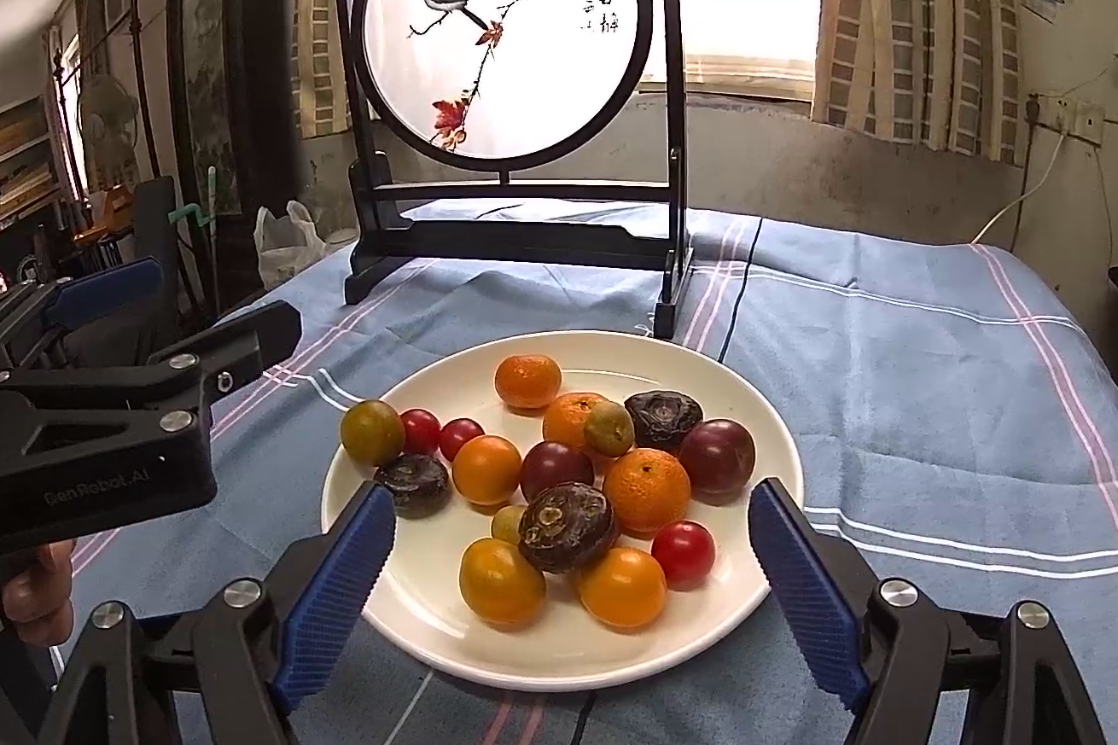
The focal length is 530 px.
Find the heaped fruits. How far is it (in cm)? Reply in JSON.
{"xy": [571, 491], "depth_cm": 22.5}
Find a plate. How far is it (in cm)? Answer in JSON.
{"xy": [776, 439], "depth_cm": 27.0}
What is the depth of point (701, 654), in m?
0.196
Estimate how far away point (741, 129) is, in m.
1.010
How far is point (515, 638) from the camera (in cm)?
20.8
